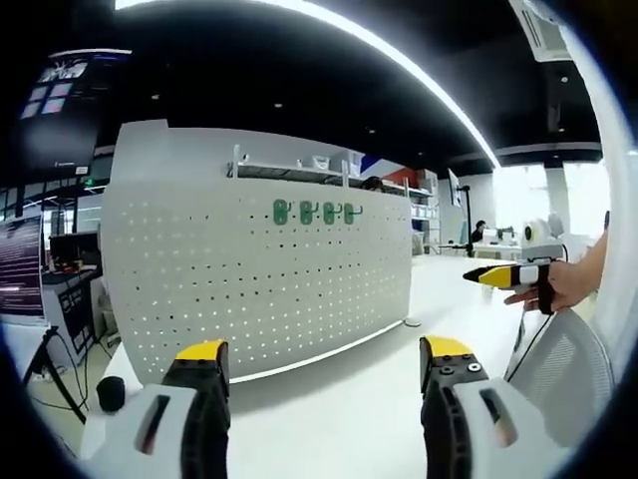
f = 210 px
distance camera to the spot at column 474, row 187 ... 4495 mm
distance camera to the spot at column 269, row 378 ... 343 mm
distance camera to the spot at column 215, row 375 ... 71 mm
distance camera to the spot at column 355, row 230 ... 456 mm
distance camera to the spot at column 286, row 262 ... 372 mm
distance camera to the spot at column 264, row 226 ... 346 mm
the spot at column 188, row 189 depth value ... 272 mm
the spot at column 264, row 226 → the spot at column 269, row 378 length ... 294 mm
